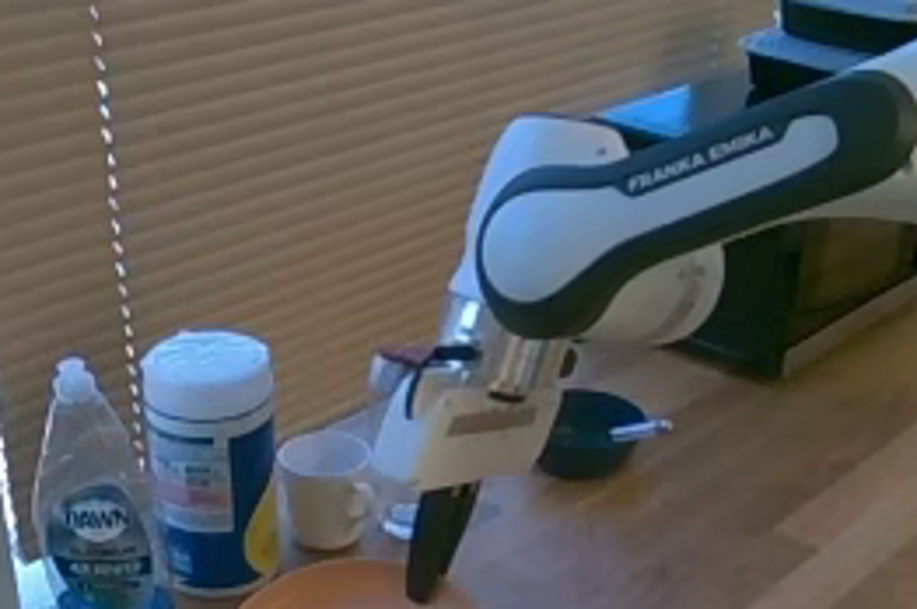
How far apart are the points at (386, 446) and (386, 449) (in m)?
0.002
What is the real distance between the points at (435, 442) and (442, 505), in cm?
8.3
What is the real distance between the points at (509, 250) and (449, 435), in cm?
16.3
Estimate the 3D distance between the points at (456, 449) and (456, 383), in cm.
5.3
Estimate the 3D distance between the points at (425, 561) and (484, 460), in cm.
8.6
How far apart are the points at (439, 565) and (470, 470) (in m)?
0.079
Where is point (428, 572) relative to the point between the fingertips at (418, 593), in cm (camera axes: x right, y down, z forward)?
0.6, -1.6, -1.9
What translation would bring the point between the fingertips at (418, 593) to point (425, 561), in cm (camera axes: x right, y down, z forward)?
0.4, -2.4, -1.9
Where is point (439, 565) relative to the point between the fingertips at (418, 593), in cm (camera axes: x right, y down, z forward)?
1.4, -2.1, -1.8
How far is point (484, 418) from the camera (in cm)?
97.6
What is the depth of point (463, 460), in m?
0.968
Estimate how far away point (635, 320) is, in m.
0.849
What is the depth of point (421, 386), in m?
0.909
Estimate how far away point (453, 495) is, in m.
0.993
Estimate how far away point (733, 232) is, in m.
0.755
